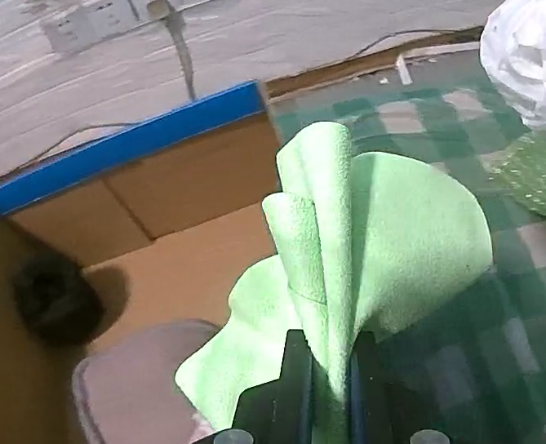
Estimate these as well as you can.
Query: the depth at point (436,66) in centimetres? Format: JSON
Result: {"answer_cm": 94.6}
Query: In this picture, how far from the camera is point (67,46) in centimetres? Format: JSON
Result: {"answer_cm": 83.0}
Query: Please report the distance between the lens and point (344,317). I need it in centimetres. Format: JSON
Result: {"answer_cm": 11.4}
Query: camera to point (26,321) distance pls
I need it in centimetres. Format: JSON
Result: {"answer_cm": 32.7}
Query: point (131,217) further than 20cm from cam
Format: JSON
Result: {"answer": true}
